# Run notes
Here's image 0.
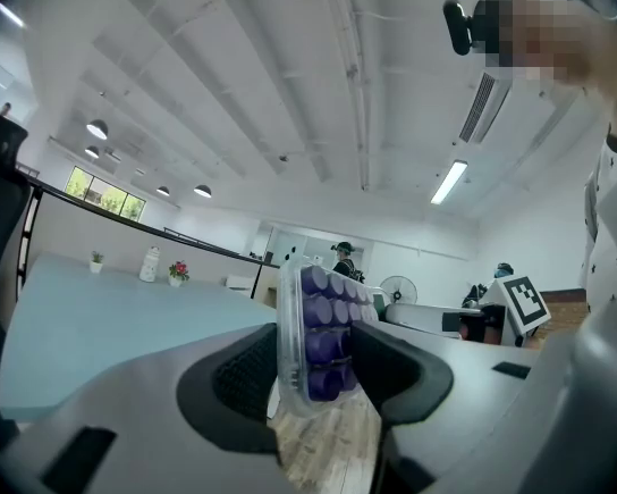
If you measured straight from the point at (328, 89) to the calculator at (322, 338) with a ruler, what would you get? 3.02 metres
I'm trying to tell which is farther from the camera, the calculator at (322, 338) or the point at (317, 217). the point at (317, 217)
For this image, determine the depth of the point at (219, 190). 5.51 metres
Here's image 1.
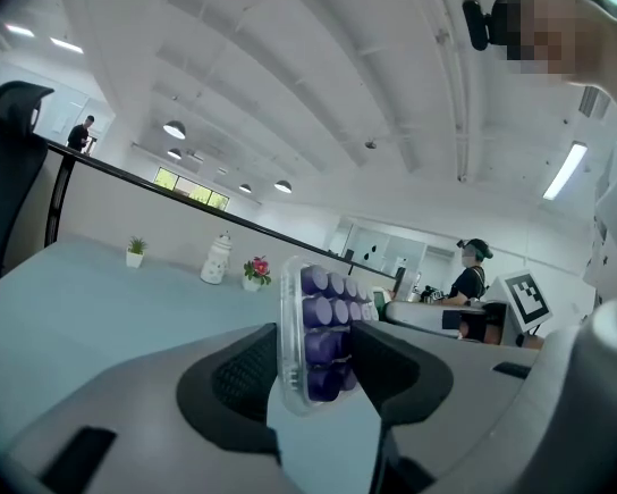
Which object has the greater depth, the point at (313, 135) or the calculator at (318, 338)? the point at (313, 135)
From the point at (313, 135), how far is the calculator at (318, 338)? 4.48 metres
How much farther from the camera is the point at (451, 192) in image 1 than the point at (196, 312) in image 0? 2.15 metres
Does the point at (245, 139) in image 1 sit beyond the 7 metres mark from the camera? no
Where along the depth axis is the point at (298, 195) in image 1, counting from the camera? 5.76 metres
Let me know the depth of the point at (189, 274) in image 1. 0.55 metres
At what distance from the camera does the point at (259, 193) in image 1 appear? 6.16 metres
